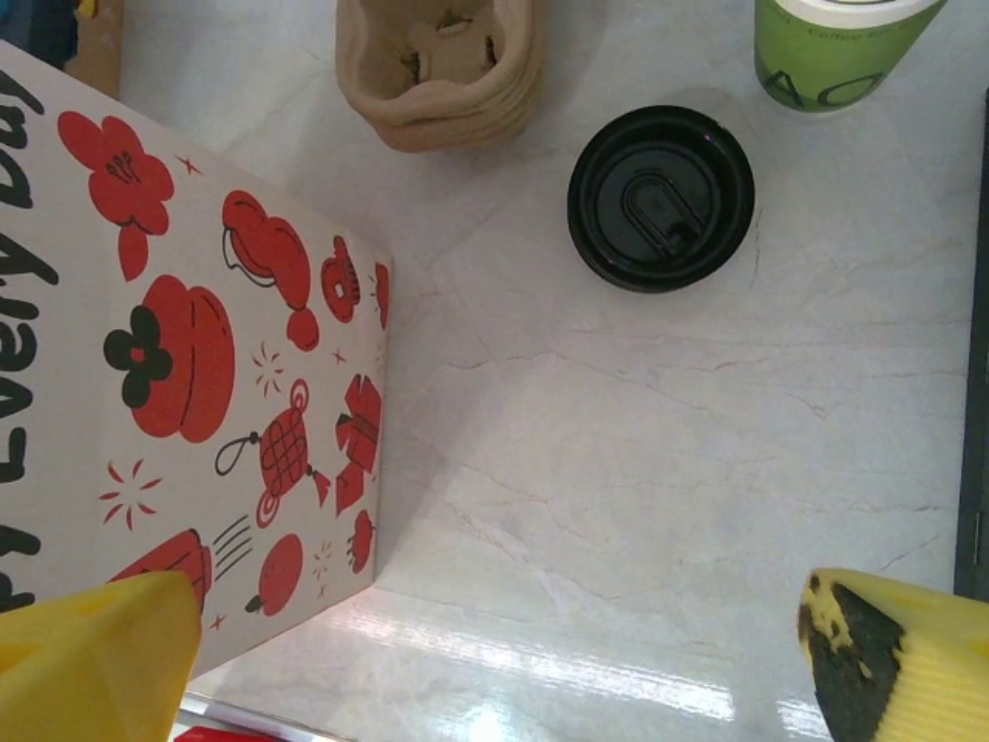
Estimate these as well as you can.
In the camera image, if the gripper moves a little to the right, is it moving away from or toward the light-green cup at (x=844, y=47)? toward
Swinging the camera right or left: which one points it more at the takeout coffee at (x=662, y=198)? right
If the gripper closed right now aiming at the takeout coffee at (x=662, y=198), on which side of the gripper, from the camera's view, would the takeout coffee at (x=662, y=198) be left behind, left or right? right
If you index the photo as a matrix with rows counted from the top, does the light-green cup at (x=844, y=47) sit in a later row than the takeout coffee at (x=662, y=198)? no
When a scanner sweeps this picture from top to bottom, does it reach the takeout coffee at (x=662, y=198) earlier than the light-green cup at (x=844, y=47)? no
